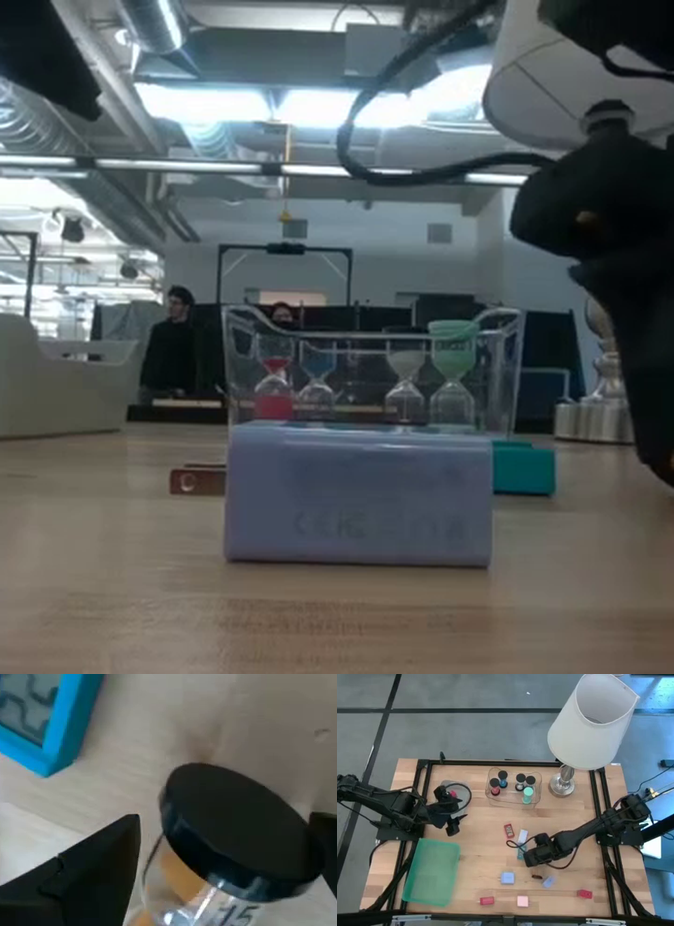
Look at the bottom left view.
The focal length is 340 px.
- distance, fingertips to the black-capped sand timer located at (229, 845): 3 cm
